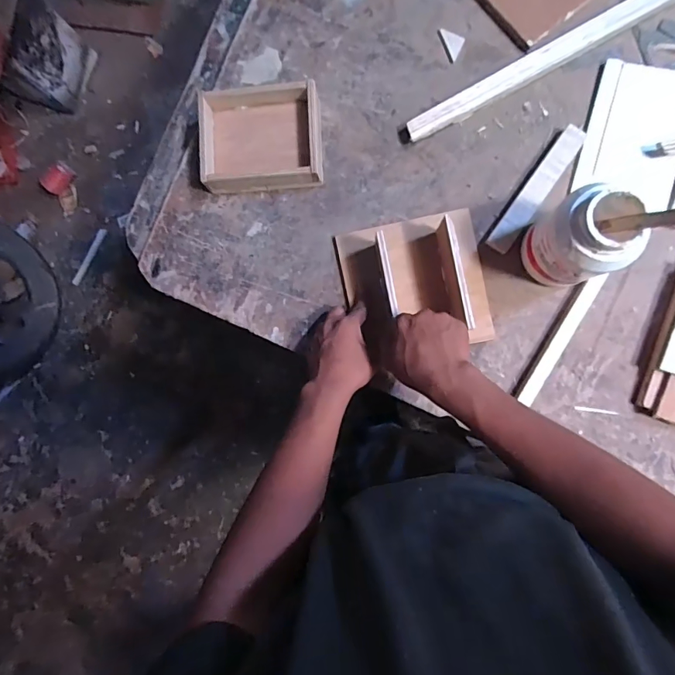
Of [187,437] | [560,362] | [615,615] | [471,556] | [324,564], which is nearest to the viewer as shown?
[615,615]

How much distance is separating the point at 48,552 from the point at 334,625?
178.5 cm

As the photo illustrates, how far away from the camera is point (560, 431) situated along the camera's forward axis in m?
0.371

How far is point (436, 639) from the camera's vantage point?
214 mm

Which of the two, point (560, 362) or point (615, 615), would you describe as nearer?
point (615, 615)

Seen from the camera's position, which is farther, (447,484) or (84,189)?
(84,189)

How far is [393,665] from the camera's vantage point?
19.9 cm

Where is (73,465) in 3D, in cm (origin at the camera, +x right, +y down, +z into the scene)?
(-93.6, 45.5, 155.2)

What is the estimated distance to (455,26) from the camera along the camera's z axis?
24.49 inches

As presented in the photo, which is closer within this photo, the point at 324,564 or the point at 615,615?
the point at 615,615

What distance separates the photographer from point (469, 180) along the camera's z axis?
611 mm

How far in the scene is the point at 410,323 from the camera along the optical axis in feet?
1.613

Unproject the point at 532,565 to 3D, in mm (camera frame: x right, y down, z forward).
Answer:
(119, 139, 266)

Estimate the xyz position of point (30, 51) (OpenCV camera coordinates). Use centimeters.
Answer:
(-93.2, -86.8, 132.7)

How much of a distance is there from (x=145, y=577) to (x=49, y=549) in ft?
1.224

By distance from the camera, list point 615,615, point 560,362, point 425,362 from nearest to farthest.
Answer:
1. point 615,615
2. point 425,362
3. point 560,362

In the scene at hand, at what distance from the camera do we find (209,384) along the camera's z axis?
59.72 inches

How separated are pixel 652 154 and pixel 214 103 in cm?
59.5

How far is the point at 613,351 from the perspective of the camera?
588mm

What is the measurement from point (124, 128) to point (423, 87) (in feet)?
4.470

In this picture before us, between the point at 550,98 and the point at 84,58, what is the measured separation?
1625 mm

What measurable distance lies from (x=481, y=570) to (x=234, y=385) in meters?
1.312

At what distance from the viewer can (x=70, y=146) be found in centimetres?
160.0
